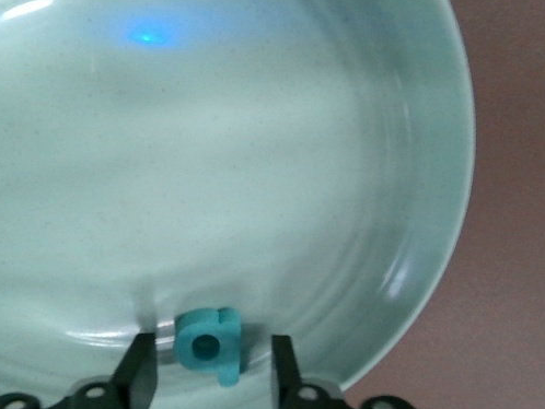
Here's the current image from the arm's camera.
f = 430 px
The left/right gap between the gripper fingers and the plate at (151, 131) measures sixteen millimetres to the left.
